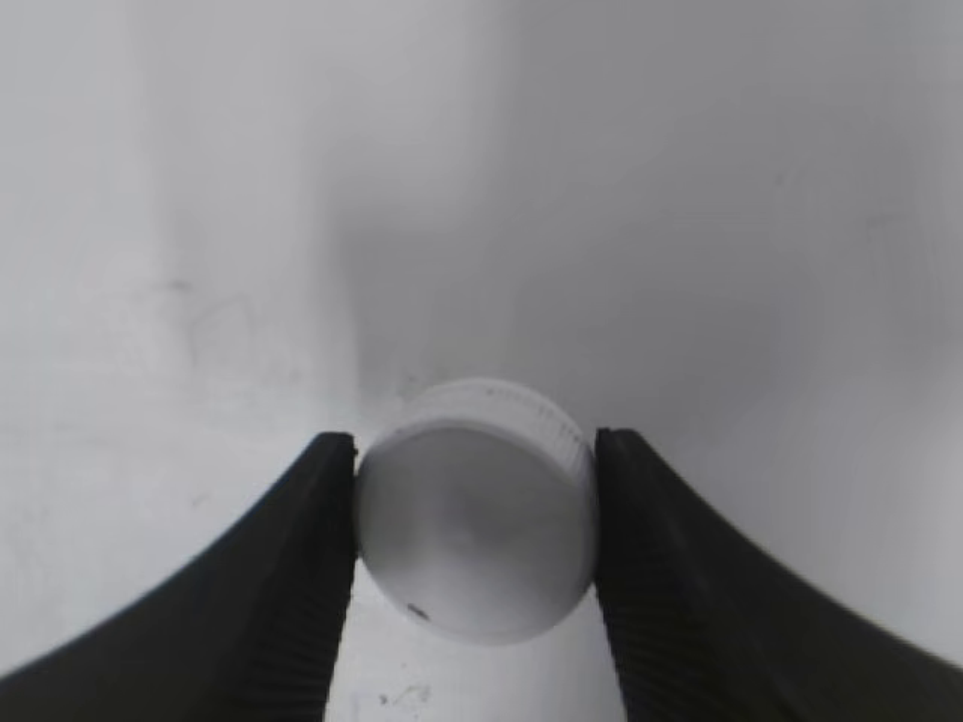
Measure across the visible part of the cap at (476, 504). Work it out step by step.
Physical span ~ 4.2 cm
Opposite edges: (476, 379), (476, 641)
Span in the image = 641 - 379 = 262 px
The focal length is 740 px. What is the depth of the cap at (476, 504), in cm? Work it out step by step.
Distance from the camera = focal length * physical span / span in the image = 740 * 4.2 / 262 = 11.9 cm
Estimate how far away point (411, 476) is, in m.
0.113
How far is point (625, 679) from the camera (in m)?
0.104
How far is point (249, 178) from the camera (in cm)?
12.8
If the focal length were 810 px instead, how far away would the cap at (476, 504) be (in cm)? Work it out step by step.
Distance from the camera = focal length * physical span / span in the image = 810 * 4.2 / 262 = 13.0 cm
